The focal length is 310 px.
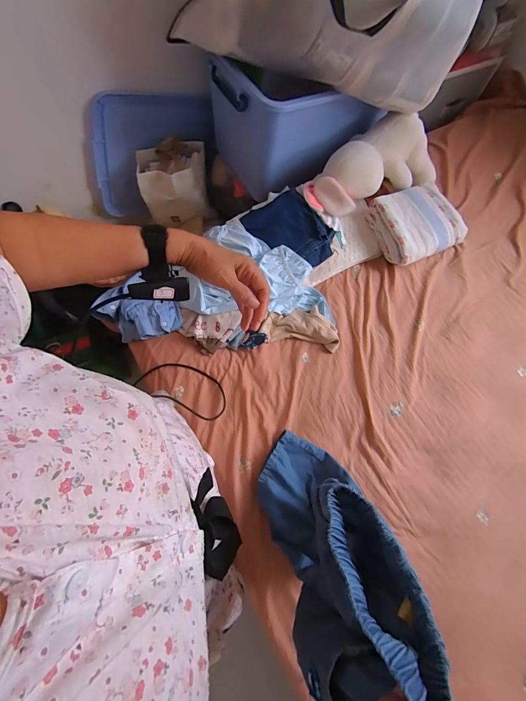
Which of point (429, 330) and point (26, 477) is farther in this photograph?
point (429, 330)

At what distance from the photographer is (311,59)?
25.53 inches

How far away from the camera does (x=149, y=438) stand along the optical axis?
0.791ft

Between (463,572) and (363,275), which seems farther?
(363,275)

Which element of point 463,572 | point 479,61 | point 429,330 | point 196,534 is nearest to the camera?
point 196,534

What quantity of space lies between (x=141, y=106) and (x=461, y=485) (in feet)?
4.25

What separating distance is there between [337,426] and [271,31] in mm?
827

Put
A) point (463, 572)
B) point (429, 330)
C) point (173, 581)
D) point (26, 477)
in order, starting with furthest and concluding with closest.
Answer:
1. point (429, 330)
2. point (463, 572)
3. point (173, 581)
4. point (26, 477)

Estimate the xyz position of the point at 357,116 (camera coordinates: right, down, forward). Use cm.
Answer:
(25.3, -63.2, 83.8)

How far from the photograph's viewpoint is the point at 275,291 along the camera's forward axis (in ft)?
2.50

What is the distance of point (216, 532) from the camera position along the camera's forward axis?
334mm

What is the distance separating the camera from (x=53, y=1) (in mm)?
589

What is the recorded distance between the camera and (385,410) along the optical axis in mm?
740

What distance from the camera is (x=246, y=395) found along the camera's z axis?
743mm

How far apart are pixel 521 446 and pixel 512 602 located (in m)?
0.32

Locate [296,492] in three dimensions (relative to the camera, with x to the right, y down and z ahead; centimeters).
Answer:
(7.2, 30.1, 65.8)

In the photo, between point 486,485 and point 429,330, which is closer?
point 486,485

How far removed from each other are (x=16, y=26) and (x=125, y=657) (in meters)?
1.04

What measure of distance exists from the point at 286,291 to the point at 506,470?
0.65 metres

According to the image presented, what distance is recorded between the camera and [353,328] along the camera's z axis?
0.80m

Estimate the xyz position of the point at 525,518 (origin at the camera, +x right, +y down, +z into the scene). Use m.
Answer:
(0.567, 0.362, 0.672)

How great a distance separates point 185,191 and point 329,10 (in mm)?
578

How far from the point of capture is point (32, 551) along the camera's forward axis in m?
0.15
